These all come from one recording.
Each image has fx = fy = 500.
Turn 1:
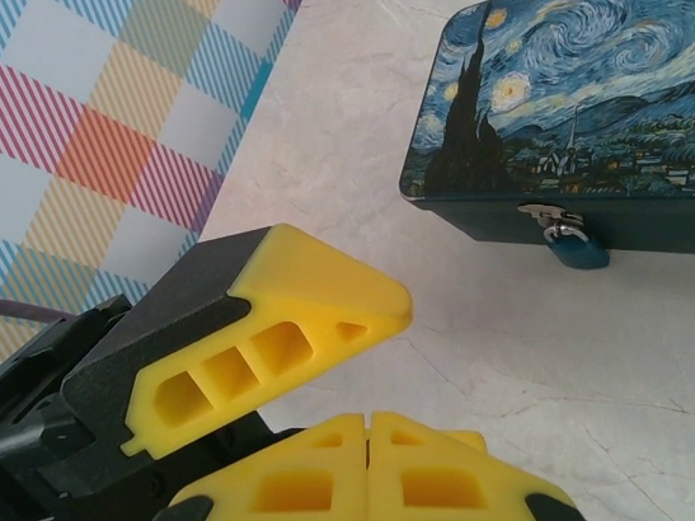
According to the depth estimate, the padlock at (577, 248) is 0.256 m from the camera.
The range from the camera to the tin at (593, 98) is 0.220 m.
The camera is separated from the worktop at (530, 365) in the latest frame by 0.279 m.
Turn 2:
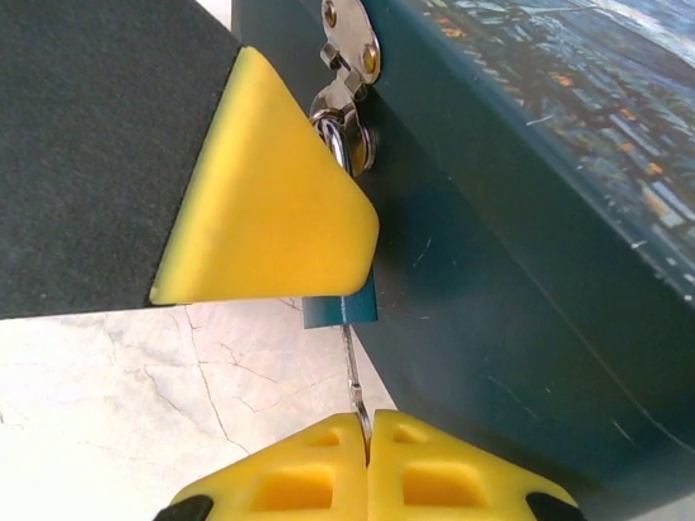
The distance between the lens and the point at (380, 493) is 0.065 m.
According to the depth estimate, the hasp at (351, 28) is 0.088 m from the camera.
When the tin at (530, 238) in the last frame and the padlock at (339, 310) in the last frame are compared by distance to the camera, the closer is the tin.
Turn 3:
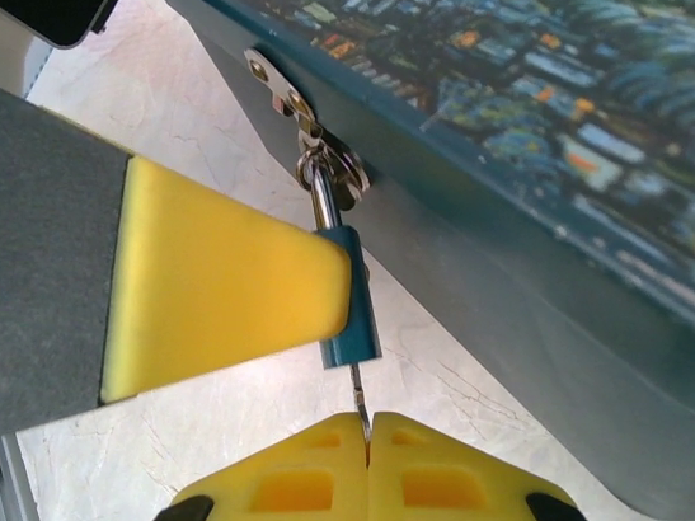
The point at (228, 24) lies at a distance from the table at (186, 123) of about 0.236 m.
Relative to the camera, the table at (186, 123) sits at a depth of 0.325 m.
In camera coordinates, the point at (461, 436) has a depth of 0.160 m.
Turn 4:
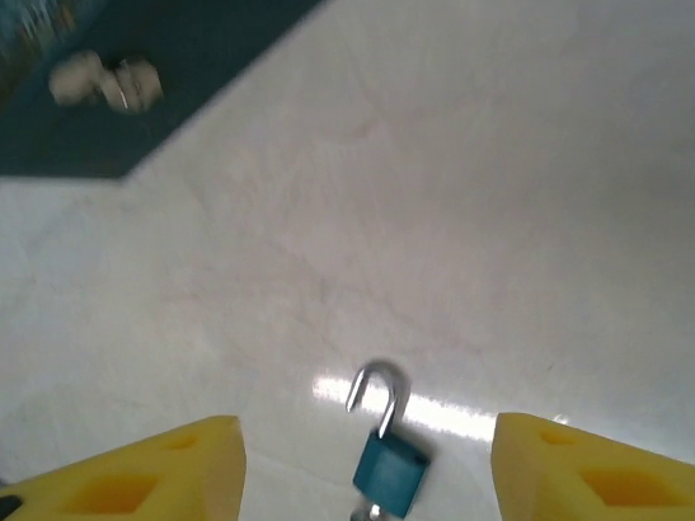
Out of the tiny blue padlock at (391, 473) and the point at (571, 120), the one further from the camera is the tiny blue padlock at (391, 473).
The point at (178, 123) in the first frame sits 0.650 m from the camera.
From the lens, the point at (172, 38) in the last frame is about 0.168 m away.
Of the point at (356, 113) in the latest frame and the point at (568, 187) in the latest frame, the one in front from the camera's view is the point at (568, 187) in the latest frame.
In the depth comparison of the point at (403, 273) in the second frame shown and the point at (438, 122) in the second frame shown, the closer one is the point at (438, 122) in the second frame shown.
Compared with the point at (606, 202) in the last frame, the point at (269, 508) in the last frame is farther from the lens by 0.084 m.
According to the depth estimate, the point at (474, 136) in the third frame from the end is 0.069 m from the camera.
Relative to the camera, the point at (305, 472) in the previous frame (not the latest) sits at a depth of 0.072 m.
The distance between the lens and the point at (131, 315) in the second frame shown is 0.198 m.
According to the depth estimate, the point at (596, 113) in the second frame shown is 0.065 m from the camera.
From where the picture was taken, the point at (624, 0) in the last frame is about 0.137 m away.
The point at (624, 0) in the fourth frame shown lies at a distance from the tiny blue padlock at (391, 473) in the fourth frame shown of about 0.169 m.
